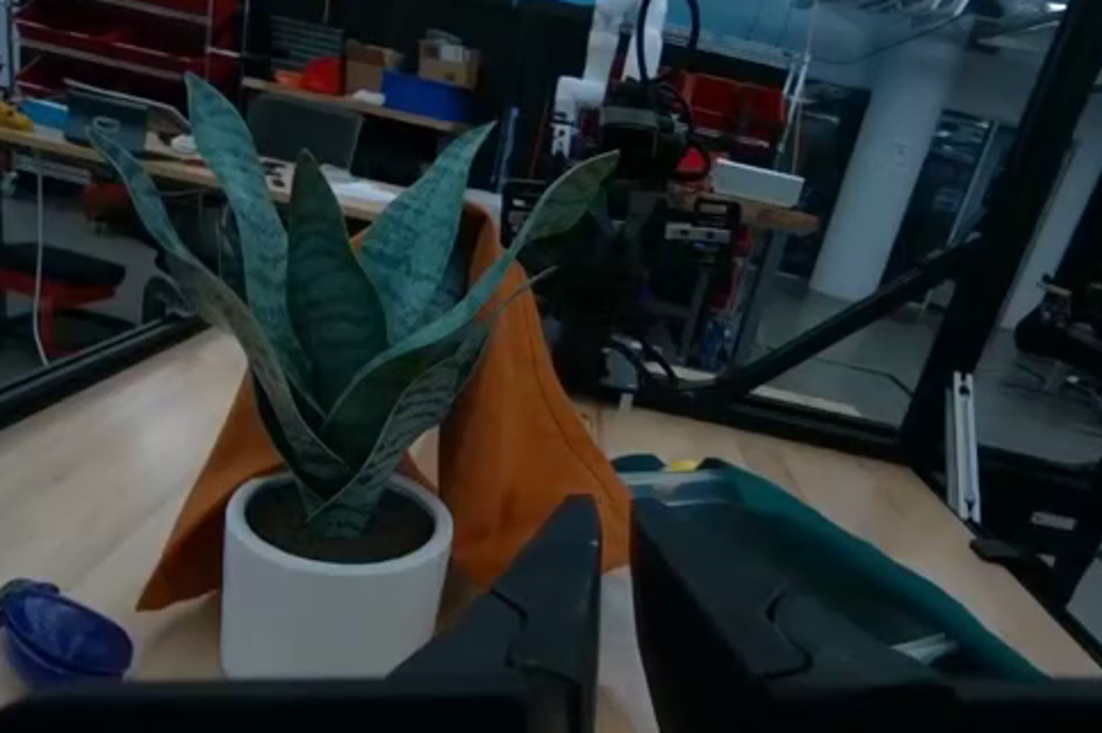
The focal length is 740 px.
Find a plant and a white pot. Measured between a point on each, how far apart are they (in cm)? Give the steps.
Plant: pixel (354, 326), depth: about 28.1 cm
White pot: pixel (324, 620), depth: about 29.0 cm
Offset in the image plane: about 11.6 cm
Depth offset = 29.0 - 28.1 = 0.9 cm
Distance = sqrt(offset in the image plane^2 + depth offset^2) = sqrt(11.6^2 + 0.9^2) = 11.6 cm
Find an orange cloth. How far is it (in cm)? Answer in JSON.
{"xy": [522, 458], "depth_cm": 39.1}
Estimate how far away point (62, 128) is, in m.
2.072
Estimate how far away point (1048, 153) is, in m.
0.652
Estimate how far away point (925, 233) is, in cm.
487.0
